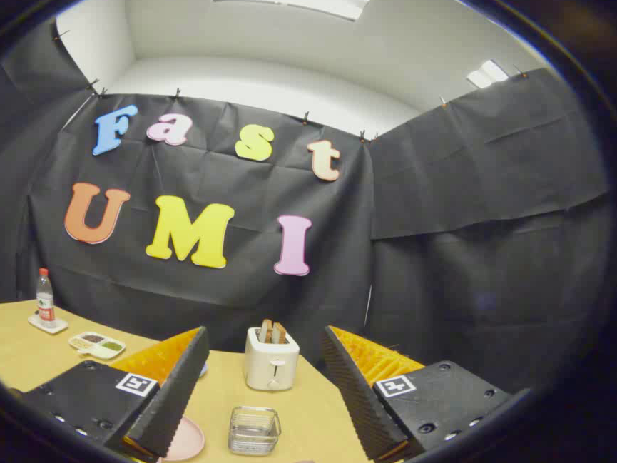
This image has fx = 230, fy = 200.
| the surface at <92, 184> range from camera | 0.611 m |
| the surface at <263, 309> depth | 0.836 m |
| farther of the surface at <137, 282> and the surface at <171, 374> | The surface at <137, 282> |
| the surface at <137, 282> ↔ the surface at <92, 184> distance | 0.523 m |
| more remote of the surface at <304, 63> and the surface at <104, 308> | The surface at <304, 63> |
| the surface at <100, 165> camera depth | 0.633 m |
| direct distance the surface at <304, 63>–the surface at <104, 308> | 2.167 m |
